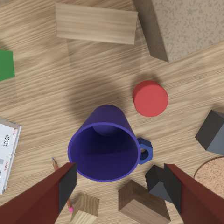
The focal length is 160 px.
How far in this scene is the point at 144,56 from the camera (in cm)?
22.7

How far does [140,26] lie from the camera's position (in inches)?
8.36

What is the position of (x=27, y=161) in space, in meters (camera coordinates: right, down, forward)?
(-0.156, 0.091, 0.306)

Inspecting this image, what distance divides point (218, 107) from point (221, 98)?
0.053 feet

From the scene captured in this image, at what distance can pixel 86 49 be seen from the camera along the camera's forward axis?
8.90 inches

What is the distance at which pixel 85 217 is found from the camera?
0.306m

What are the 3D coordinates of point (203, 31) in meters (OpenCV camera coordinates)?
(0.079, -0.070, 0.134)

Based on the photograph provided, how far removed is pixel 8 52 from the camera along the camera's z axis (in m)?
0.224

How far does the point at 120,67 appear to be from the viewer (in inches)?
9.22

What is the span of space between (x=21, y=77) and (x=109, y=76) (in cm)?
12.9

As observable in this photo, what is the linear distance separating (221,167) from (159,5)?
1.021 ft

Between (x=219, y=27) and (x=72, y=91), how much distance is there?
0.650ft

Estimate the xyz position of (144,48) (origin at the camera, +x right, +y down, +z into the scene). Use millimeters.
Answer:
(47, -89, 223)

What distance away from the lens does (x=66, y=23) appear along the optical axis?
181mm

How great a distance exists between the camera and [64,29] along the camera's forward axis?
0.602 ft

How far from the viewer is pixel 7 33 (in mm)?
222

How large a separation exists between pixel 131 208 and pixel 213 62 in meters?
0.279
